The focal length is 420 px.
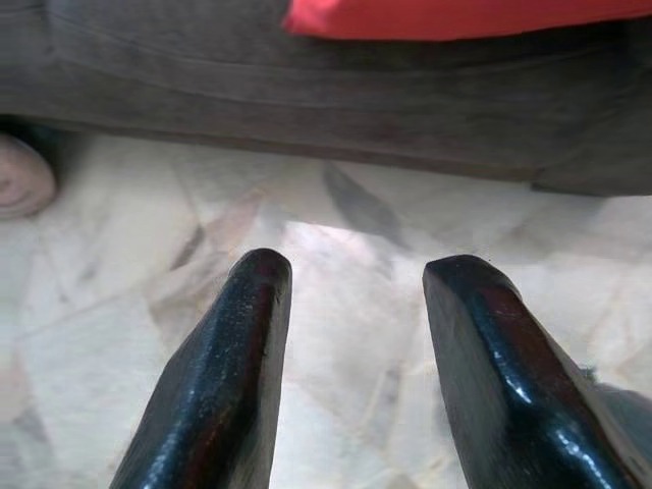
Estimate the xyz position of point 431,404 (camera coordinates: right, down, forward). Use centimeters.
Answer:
(16.0, 25.1, 65.1)

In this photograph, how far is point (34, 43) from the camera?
15.90 inches

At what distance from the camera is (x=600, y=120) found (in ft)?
1.10

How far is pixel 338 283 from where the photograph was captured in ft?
2.33

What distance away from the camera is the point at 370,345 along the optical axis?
68.1 cm

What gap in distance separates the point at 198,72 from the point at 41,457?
0.85 meters

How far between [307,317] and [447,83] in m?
0.48

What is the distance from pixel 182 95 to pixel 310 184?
376mm

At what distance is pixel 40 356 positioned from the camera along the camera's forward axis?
2.706ft

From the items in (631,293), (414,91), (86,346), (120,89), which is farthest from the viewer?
(86,346)

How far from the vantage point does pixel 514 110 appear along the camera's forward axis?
1.089 feet

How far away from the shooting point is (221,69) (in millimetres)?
363

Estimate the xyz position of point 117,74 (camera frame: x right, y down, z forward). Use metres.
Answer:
(-0.209, -0.169, 0.401)

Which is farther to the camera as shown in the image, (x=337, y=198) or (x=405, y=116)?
(x=337, y=198)

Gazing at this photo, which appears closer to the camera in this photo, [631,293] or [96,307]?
[631,293]

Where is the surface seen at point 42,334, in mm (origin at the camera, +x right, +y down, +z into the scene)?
(-583, 179, 828)

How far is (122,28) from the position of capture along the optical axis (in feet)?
1.19

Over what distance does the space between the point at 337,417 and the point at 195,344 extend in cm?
66.8

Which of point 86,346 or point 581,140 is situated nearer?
point 581,140

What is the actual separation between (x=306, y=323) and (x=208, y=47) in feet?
1.55

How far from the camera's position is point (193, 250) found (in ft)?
2.58

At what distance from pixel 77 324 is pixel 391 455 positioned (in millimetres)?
646

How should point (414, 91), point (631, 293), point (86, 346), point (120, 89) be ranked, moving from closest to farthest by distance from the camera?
1. point (414, 91)
2. point (120, 89)
3. point (631, 293)
4. point (86, 346)
